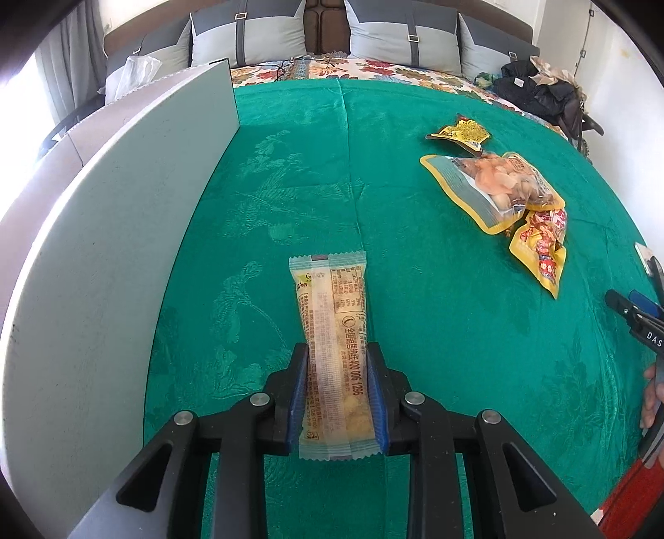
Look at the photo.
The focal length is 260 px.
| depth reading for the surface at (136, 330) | 11.3 cm |
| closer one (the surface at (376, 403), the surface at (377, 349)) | The surface at (376, 403) |
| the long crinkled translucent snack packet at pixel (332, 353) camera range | 11.0 cm |
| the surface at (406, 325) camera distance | 14.2 cm |
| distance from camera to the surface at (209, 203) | 19.0 cm |
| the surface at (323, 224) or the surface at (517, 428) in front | The surface at (517, 428) |
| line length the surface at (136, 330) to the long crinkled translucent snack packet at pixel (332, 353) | 11.4 cm |
